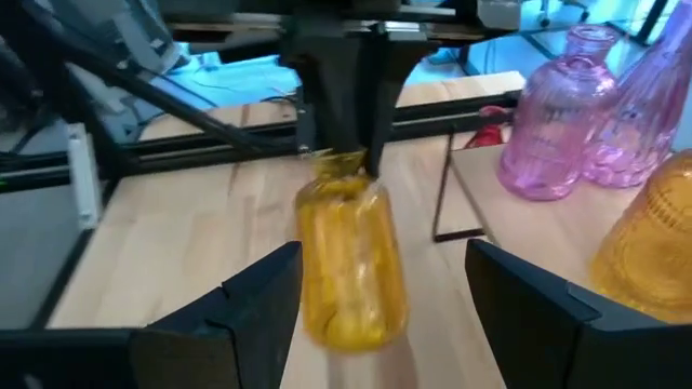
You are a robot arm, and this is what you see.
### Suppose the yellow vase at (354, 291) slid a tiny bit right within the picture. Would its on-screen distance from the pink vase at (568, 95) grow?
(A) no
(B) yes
(A) no

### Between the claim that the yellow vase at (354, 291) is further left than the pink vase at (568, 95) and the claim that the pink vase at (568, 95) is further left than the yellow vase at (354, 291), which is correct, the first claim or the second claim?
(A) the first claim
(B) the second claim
(A) the first claim

